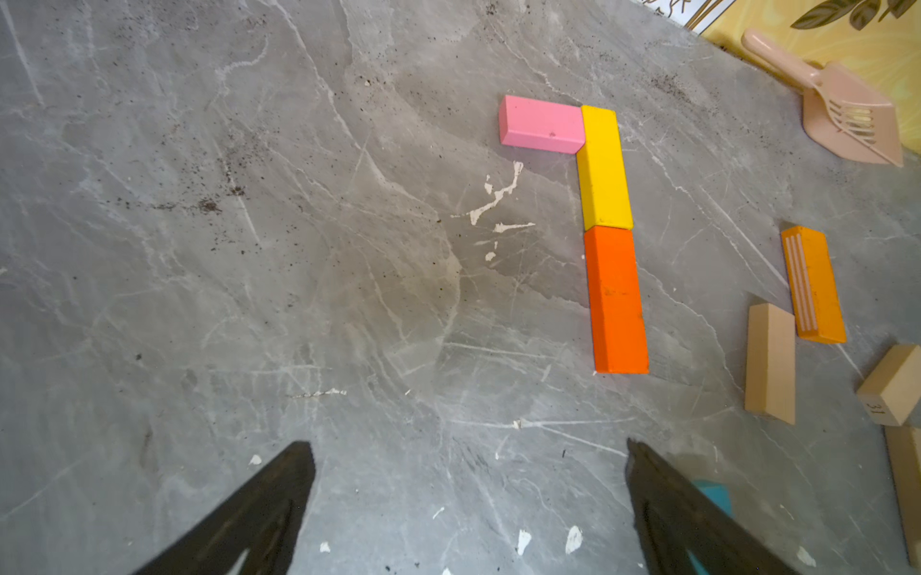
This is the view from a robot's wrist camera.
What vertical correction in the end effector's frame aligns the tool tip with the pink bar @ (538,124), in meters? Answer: In the end effector's frame, the vertical correction needed to align with the pink bar @ (538,124) is 0.08 meters up.
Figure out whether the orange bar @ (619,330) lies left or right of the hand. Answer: Easy: right.
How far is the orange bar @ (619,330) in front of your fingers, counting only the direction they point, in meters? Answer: 0.10 meters forward.
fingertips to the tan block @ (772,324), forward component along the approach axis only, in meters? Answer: About 0.13 meters.
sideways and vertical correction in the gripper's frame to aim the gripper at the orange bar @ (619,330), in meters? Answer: You'd move 0.10 meters to the right and 0.03 meters down.
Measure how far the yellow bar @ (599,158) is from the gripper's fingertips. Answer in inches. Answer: 8 inches, roughly.
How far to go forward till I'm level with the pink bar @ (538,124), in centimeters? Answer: Still 18 centimeters.
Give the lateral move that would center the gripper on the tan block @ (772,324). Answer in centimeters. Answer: From here, 22 centimeters to the right.
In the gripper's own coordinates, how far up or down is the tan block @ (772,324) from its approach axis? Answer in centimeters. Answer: For the arm to point straight at the tan block @ (772,324), its up/down shift in the end effector's frame is 5 centimeters down.
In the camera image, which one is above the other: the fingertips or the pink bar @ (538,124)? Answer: In the camera image, the pink bar @ (538,124) is above the fingertips.
